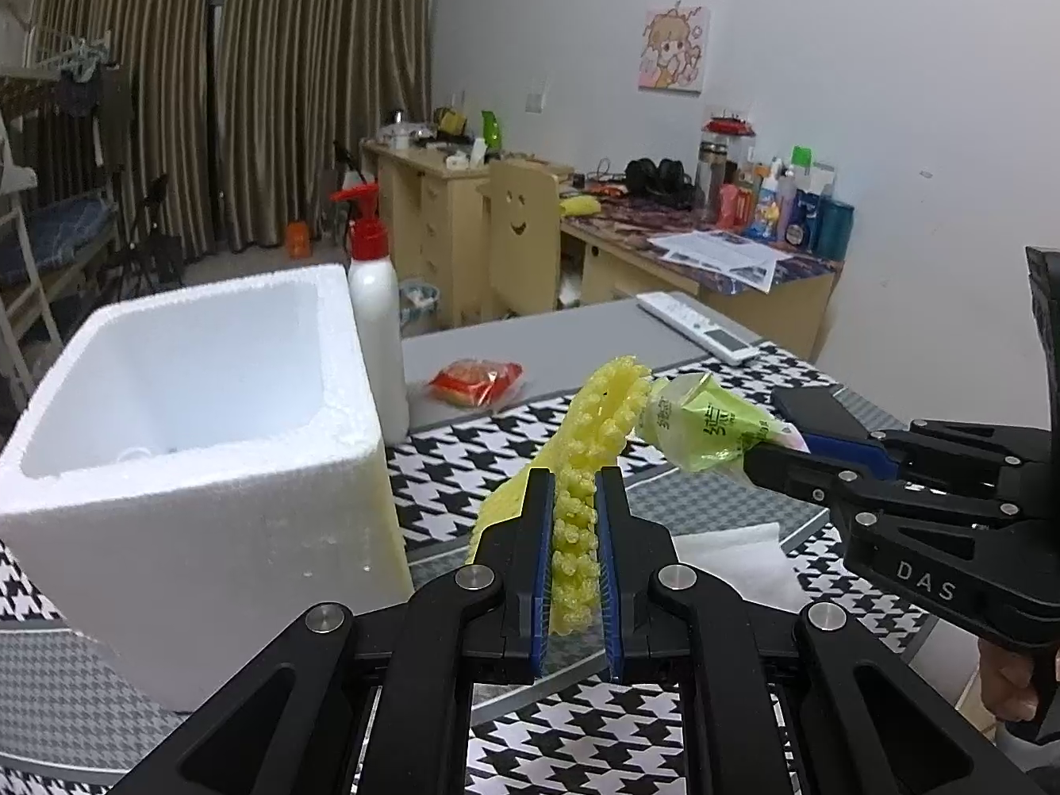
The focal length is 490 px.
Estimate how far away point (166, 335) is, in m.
0.21
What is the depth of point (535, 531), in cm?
9.3
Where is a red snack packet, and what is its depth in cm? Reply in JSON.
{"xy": [470, 381], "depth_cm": 42.5}
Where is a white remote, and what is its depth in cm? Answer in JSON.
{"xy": [698, 328], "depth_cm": 58.0}
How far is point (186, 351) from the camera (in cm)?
21.9
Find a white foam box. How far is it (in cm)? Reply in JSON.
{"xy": [187, 485], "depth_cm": 10.6}
